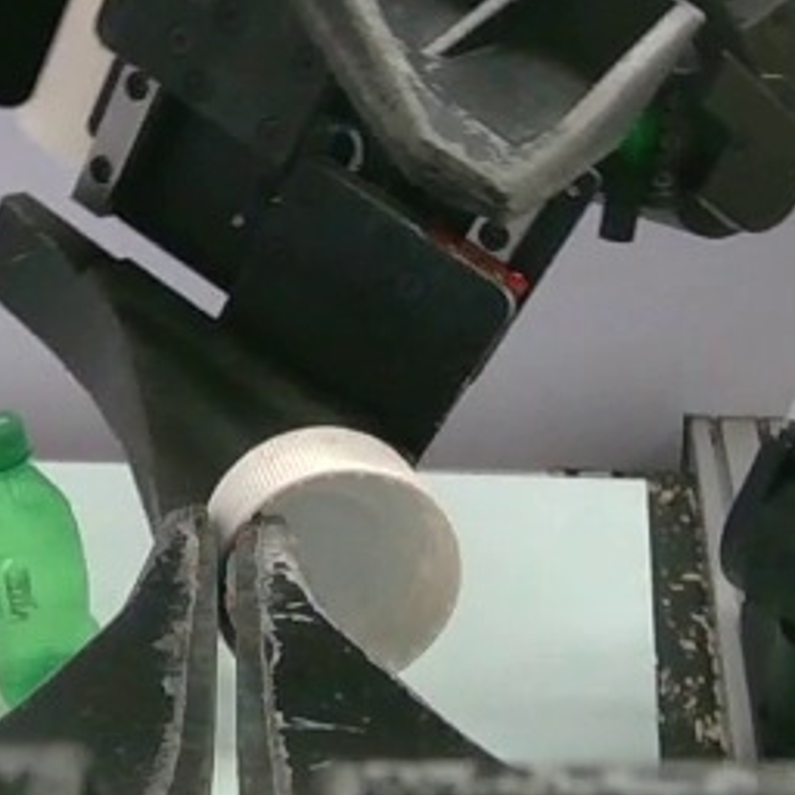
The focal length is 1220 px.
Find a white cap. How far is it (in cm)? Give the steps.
Location: (364, 517)
Edge pixels: (255, 448), (452, 610)
Span in pixels = √((452 - 255)² + (610 - 448)²) = 255 px
Physical span ≈ 3.7 cm
Distance = focal length · physical span / span in pixels = 1220 · 3.7 / 255 = 17.7 cm
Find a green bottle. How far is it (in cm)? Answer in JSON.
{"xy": [20, 538], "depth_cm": 58.9}
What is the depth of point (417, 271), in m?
0.225
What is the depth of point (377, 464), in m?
0.161
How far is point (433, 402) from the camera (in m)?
0.231
